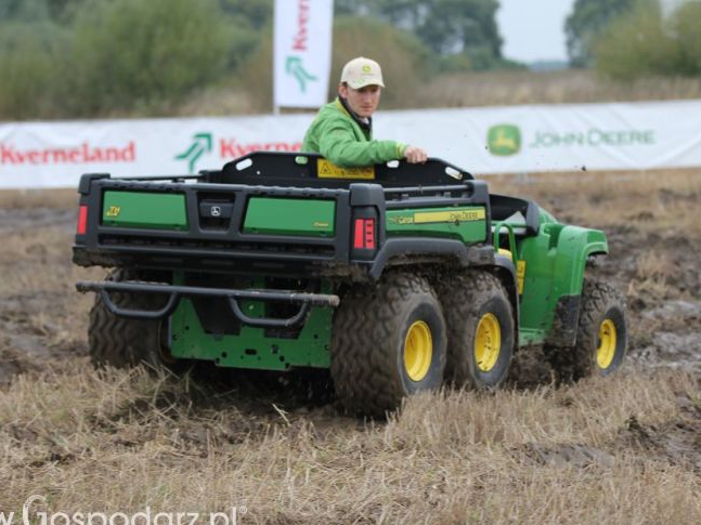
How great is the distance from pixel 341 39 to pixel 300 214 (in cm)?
2730

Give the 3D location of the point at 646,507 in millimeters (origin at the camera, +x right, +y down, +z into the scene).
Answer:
(1123, 929, 5410)

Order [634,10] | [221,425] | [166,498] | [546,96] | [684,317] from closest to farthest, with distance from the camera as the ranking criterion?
[166,498] → [221,425] → [684,317] → [546,96] → [634,10]

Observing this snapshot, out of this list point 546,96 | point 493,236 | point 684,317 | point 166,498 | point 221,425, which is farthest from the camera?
point 546,96

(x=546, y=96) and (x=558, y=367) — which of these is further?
(x=546, y=96)

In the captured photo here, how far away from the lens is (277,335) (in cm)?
767

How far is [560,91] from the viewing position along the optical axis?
34136 millimetres

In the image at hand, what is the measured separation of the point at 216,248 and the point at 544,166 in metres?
18.3

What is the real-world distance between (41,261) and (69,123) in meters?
9.78

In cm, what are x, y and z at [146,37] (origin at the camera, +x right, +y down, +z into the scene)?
(-546, -604, 3830)

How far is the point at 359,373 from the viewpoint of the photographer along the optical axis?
24.0 ft

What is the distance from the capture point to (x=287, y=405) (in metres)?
8.18

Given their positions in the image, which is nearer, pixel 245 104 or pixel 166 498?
pixel 166 498

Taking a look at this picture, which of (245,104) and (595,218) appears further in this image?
(245,104)

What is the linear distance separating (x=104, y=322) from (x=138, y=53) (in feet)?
99.9

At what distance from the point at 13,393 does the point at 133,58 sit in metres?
30.8

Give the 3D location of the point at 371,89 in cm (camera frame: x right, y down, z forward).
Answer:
(12, -100, 826)

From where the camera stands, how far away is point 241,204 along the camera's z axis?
286 inches

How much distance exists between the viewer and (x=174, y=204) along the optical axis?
750 centimetres

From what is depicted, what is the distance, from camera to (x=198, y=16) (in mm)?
38675

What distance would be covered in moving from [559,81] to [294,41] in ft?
62.7

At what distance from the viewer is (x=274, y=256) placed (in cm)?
723

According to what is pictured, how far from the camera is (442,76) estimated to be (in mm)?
46590
